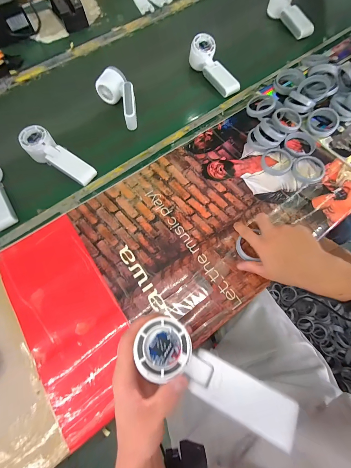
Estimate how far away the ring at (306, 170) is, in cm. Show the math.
Opposite edges: (291, 170), (325, 170)
True size ≈ 6.6 cm
Size in the image = 325 − 291 = 34 px
Focal length ≈ 220 px
Distance from the camera = focal length × true size / size in the image = 220 × 6.6 / 34 = 42.7 cm
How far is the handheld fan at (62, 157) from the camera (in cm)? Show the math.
Opposite edges: (21, 130), (88, 183)
True size ≈ 17.4 cm
Size in the image = √((88 − 21)² + (183 − 130)²) = 85 px
Distance from the camera = focal length × true size / size in the image = 220 × 17.4 / 85 = 45.0 cm
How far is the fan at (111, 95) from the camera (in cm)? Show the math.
Opposite edges: (97, 79), (137, 126)
True size ≈ 14.2 cm
Size in the image = √((137 − 97)² + (126 − 79)²) = 62 px
Distance from the camera = focal length × true size / size in the image = 220 × 14.2 / 62 = 50.4 cm
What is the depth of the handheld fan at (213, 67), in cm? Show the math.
Opposite edges: (195, 35), (230, 96)
True size ≈ 16.6 cm
Size in the image = √((230 − 195)² + (96 − 35)²) = 70 px
Distance from the camera = focal length × true size / size in the image = 220 × 16.6 / 70 = 52.2 cm
